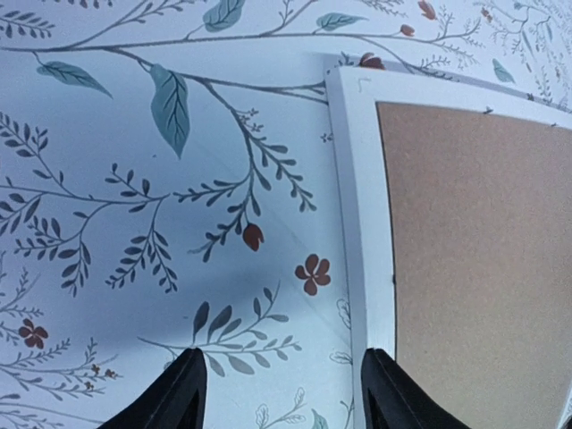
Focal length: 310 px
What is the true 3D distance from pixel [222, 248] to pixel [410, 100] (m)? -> 0.112
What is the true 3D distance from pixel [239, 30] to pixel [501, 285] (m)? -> 0.209
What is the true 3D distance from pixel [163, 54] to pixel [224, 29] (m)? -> 0.029
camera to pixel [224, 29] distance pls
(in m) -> 0.116
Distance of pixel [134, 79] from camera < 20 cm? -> yes
